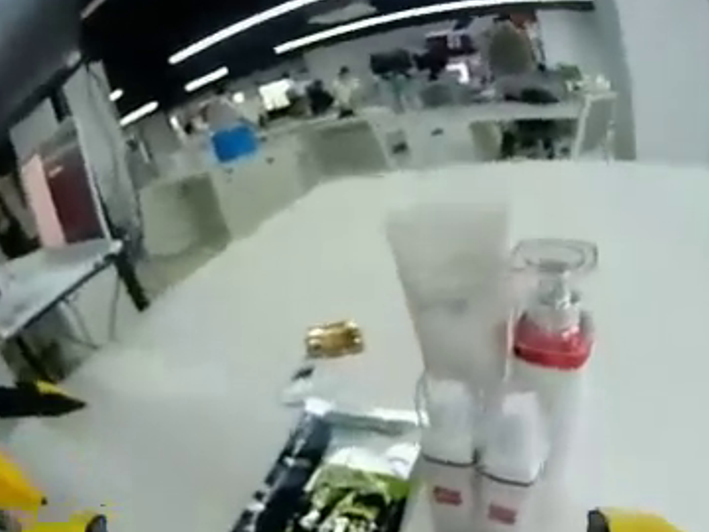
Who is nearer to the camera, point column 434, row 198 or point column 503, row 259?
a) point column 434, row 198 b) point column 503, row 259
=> b
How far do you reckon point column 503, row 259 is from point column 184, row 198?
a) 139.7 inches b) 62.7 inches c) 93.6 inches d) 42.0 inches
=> a
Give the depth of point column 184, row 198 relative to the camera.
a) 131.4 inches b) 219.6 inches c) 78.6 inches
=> a
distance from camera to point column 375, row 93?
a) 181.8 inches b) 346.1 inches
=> a
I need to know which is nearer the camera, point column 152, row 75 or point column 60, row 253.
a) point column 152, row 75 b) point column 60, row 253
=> b
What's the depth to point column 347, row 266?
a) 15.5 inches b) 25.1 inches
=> b
